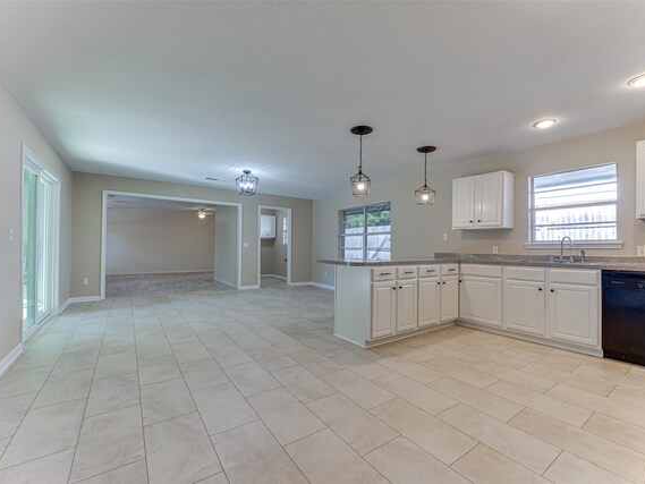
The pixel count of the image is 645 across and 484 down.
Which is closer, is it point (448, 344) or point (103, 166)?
point (448, 344)

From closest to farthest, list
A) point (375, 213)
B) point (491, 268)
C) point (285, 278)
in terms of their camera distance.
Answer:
1. point (491, 268)
2. point (375, 213)
3. point (285, 278)

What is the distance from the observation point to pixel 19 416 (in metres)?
2.00

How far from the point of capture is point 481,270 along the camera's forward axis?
3.86 metres

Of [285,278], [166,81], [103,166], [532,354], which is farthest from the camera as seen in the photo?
[285,278]

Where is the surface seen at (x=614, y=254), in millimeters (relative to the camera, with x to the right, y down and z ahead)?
(3231, 138, 3249)

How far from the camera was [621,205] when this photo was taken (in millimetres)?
3205

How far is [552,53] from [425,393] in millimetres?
2558

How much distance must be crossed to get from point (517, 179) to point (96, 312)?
258 inches

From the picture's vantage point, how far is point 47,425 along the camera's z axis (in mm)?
1889

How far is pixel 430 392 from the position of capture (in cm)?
224

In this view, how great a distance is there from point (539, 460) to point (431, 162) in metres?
4.10

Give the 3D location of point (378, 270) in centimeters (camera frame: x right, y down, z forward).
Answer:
(60, 30, 324)

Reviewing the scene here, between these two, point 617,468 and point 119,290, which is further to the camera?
point 119,290

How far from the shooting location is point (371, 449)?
163 cm

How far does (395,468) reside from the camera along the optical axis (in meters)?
1.48

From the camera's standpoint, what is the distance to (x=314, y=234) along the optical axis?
28.3 ft

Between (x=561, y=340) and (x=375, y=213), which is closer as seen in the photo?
(x=561, y=340)

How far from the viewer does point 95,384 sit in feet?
7.97

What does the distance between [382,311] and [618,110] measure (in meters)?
3.02

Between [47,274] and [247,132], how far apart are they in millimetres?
3715

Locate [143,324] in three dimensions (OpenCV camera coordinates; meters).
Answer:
(-2.38, 1.11, 4.19)

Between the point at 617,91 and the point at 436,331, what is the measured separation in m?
2.96
